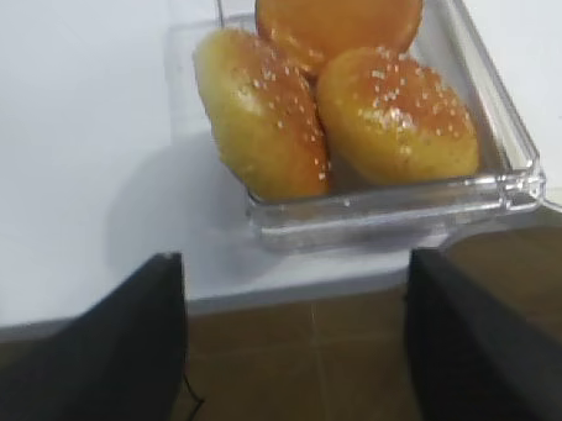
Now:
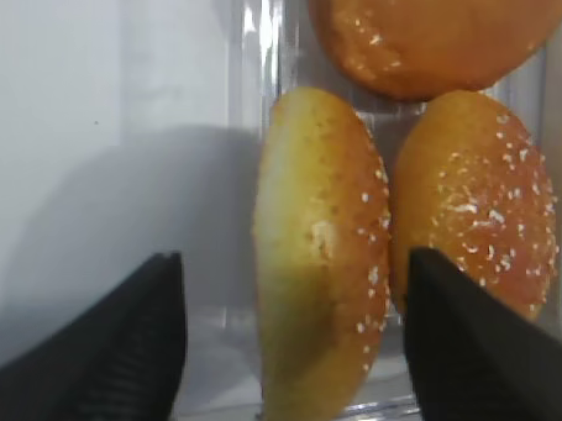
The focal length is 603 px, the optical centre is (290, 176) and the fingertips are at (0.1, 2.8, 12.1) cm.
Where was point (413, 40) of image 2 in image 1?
[324, 40]
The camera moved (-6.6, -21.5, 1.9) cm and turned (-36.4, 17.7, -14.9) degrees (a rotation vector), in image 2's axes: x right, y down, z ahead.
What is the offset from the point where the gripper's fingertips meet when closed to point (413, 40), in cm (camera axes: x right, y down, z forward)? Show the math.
Same point in image 1: (324, 40)
Lens distortion: small
With the camera's turn undone = (324, 40) rotated by (36.4, -17.7, 14.9) degrees = (221, -538)
Disparity in y = -538 - 40 = -578 px
Pixels from centre = -538 - 176 = -714 px
Depth = (focal length · move down - pixels from centre · move ahead) / disparity = (603 · (-21.5) - (-714) · 1.9) / (-578) = (-12964.5 - (-1356.6)) / (-578) = -11607.9 / (-578) = 20.1 cm
Right of the camera = (x - centre x) · depth / focal length = (413 - 290) · 20.1 / 603 = 4.1 cm
Down from the camera = (y - centre y) · depth / focal length = (40 - 176) · 20.1 / 603 = -4.5 cm
From the fingertips = (right, down, depth) - fingertips = (4.1, -4.5, 20.1) - (0.1, 2.8, 12.1) = (4.0, -7.3, 8.0) cm
Between the fingers? no
